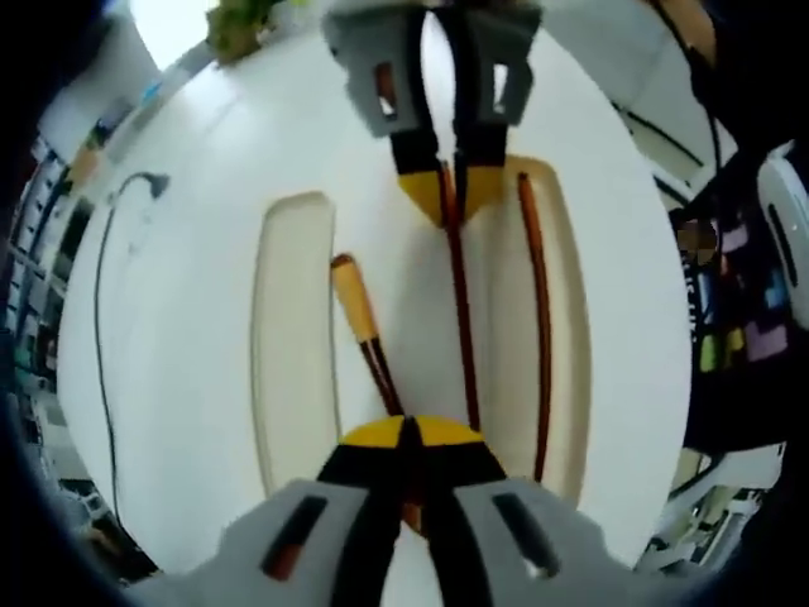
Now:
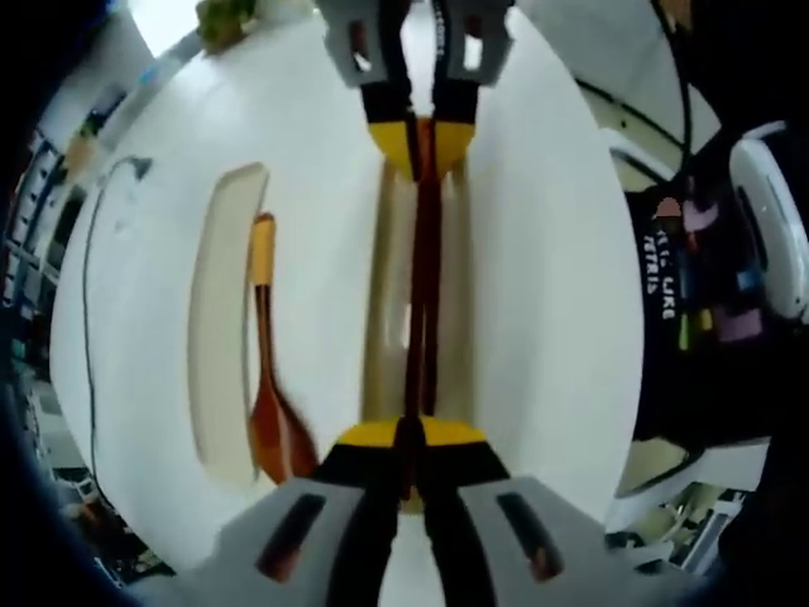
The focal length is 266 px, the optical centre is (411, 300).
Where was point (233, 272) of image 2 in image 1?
[306, 326]
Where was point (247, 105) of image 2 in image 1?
[283, 120]
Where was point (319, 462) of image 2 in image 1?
hidden
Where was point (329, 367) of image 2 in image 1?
hidden
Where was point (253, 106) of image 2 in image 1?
[292, 122]
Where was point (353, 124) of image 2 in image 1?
hidden
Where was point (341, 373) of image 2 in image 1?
hidden
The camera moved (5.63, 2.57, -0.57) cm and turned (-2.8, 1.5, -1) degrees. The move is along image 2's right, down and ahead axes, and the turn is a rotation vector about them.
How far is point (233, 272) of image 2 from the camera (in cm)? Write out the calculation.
Match in image 1: (306, 326)
Lens distortion: too large to triangulate
Depth by eye ≈ 15.0 cm
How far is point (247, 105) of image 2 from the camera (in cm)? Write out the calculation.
Match in image 1: (283, 120)
Lens distortion: too large to triangulate
Depth by eye ≈ 20.6 cm
